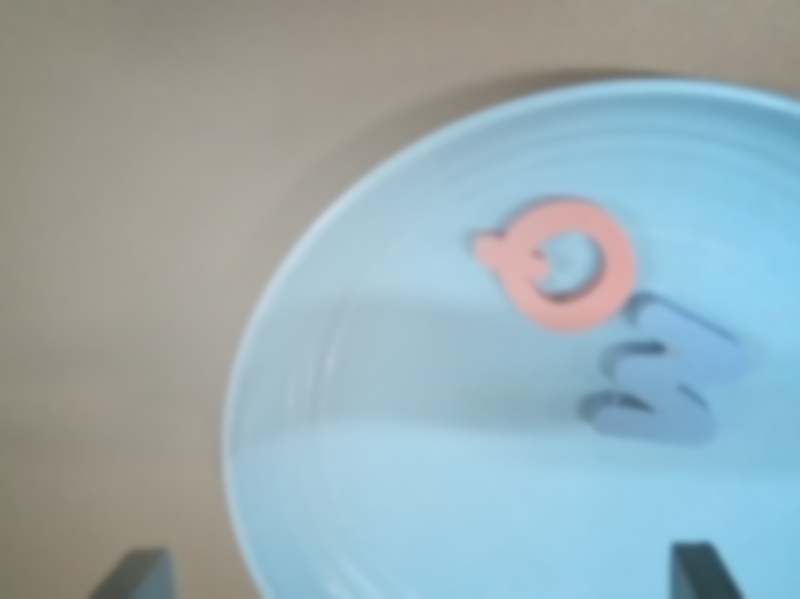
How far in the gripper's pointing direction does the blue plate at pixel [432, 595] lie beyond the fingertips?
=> About 7 cm
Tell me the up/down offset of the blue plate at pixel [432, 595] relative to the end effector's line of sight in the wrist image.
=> Down 5 cm
